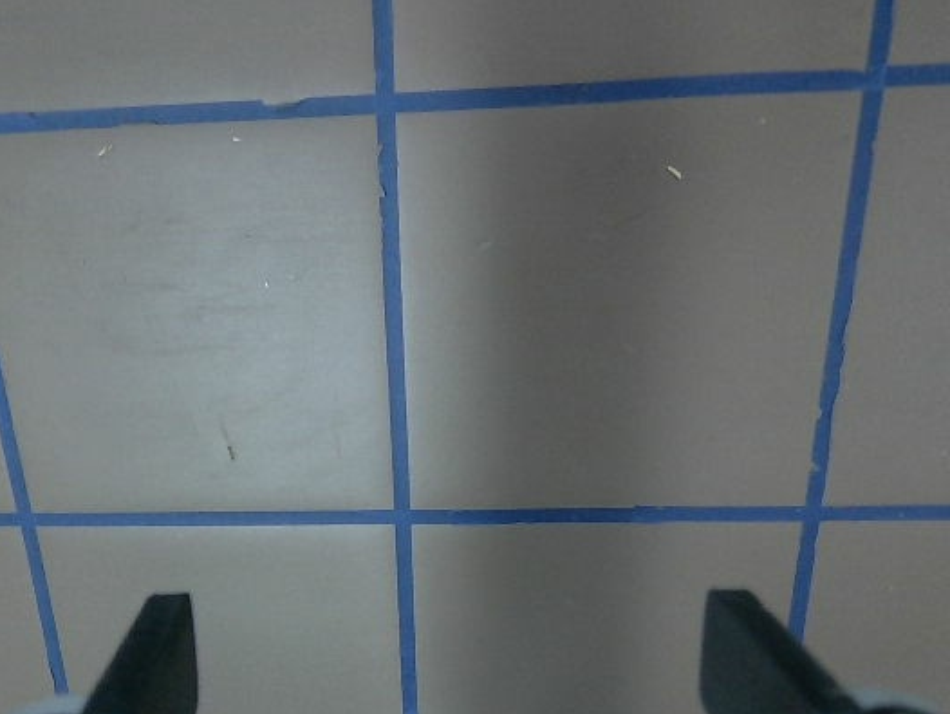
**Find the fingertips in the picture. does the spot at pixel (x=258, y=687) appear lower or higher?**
Lower

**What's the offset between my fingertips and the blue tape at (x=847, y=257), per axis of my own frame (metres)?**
Right 0.224 m, up 0.052 m, forward 0.306 m

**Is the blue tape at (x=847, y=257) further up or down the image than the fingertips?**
Up

